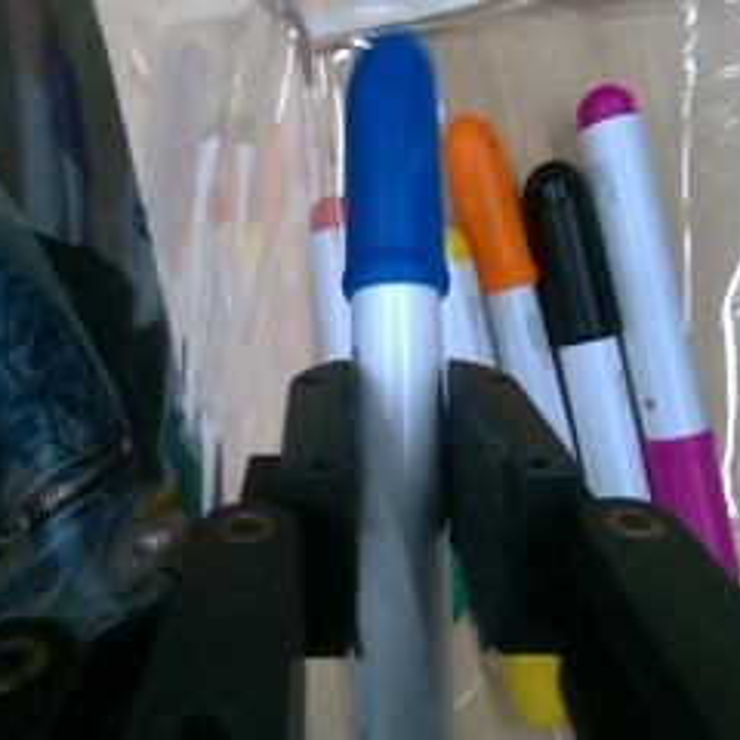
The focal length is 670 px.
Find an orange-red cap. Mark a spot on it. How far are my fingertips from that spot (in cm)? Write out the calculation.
Where the fingertips would meet: pixel (394, 409), depth ≈ 11.2 cm
Orange-red cap: pixel (485, 201), depth ≈ 17.0 cm
Forward = object depth - fingertip depth = 17.0 - 11.2 = 5.8 cm
Right of the fingertips ≈ 2.8 cm
Down from the fingertips ≈ -4.9 cm
Distance = sqrt(forward^2 + right^2 + down^2) = sqrt(5.8^2 + 2.8^2 + (-4.9)^2) = 8.1 cm
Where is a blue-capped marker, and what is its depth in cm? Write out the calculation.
Pixel: (393, 282)
Edge pixels: (360, 387), (440, 386)
Apparent size = sqrt((440 - 360)^2 + (387 - 386)^2) = 80 px
Actual size ≈ 1.3 cm
Distance from the camera = focal length * actual size / apparent size = 670 * 1.3 / 80 = 10.9 cm
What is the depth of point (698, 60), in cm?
17.4
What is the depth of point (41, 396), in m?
0.248
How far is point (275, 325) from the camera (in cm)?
19.6
